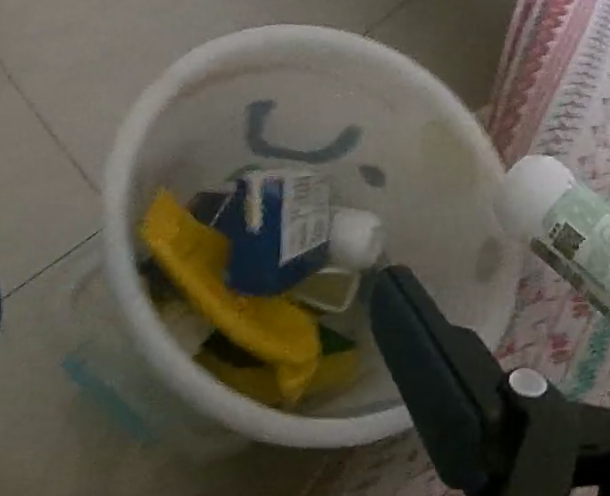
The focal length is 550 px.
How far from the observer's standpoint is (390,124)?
289 mm

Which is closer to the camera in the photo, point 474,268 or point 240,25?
point 474,268

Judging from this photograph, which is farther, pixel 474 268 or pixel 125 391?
pixel 125 391

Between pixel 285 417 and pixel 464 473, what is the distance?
0.118 meters

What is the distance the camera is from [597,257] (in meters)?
0.181

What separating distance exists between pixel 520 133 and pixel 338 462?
0.203m

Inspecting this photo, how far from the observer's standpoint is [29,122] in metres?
0.481

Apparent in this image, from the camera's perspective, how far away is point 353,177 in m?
0.337

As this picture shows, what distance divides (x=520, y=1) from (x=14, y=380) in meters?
0.509

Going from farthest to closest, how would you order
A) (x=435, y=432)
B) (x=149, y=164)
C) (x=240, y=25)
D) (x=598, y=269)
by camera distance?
(x=240, y=25) → (x=149, y=164) → (x=598, y=269) → (x=435, y=432)

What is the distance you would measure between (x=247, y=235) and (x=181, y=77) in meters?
0.077

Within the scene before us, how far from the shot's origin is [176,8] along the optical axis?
1.893ft

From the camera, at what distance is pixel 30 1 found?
515mm

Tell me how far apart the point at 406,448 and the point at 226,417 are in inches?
3.49

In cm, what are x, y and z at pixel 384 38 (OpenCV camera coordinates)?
(11.1, -26.4, 66.9)

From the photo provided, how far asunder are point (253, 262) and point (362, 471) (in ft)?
0.370

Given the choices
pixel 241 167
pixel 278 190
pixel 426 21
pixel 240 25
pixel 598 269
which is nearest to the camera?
pixel 598 269

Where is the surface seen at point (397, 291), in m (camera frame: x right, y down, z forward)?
(0.019, 0.009, 0.110)

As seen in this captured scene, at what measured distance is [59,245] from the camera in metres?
0.463

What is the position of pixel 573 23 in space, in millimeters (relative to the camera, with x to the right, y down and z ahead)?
(189, -136, 317)

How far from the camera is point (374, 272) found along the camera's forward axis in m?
0.347

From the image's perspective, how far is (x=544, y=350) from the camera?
0.752 feet
